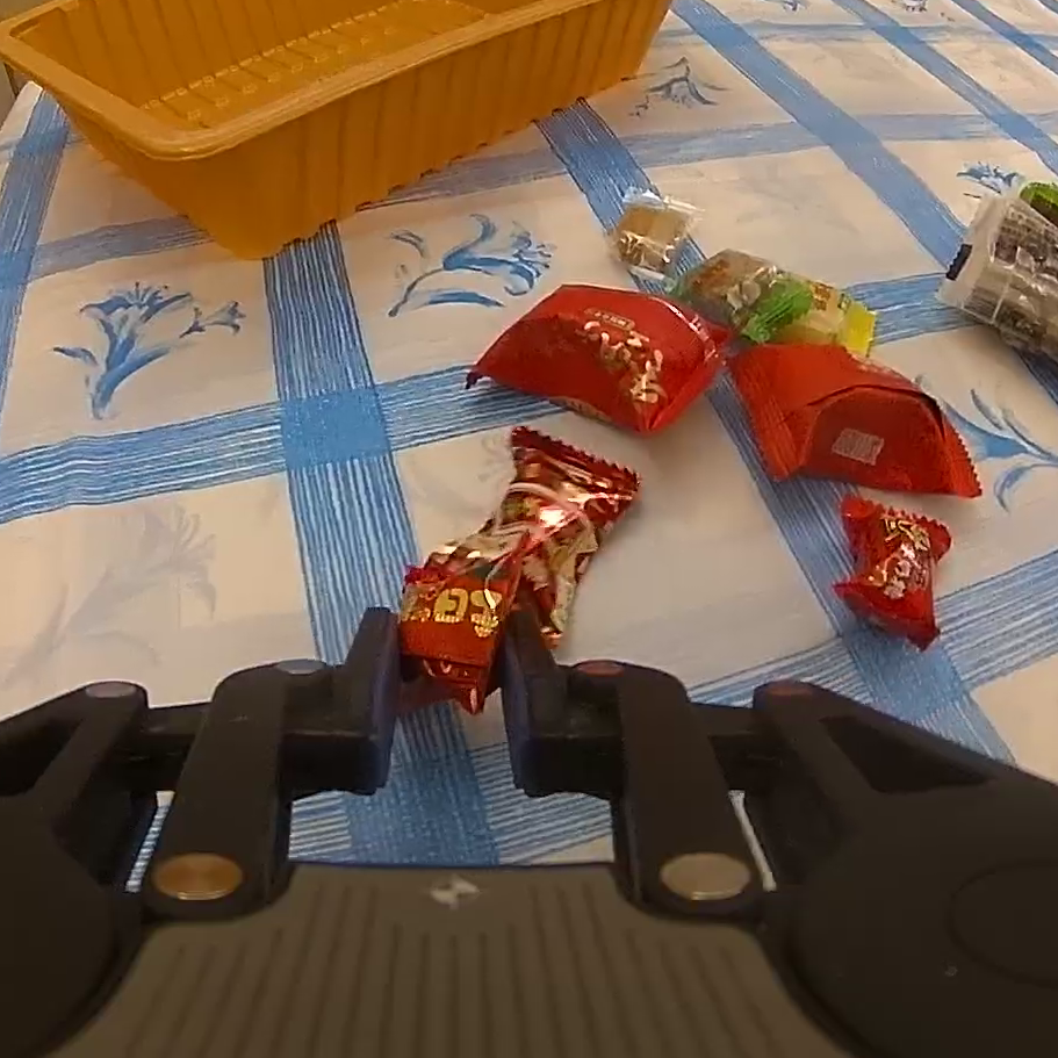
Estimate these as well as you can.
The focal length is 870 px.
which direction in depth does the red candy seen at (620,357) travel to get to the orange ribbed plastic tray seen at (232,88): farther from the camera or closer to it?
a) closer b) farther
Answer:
b
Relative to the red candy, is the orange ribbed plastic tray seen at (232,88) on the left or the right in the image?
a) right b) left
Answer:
b
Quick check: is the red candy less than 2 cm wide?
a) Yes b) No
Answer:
b
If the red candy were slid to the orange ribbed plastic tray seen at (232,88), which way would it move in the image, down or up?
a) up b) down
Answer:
a
